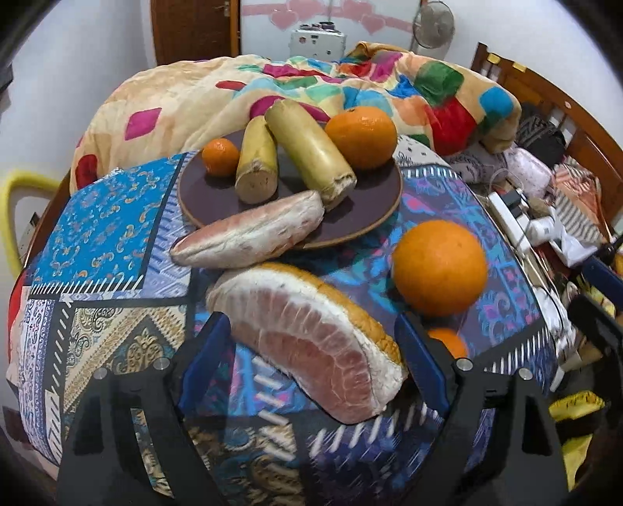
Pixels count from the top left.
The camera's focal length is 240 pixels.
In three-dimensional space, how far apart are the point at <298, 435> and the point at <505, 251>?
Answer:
approximately 22.8 cm
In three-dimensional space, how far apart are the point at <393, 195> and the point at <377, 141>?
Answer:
approximately 4.6 cm
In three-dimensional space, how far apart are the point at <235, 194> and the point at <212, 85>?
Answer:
approximately 46.1 cm
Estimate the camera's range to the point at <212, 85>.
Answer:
approximately 43.4 cm
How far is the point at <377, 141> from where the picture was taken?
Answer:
approximately 17.6 cm
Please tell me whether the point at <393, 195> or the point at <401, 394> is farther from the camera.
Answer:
the point at <393, 195>
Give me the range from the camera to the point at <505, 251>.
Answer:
approximately 17.4 cm
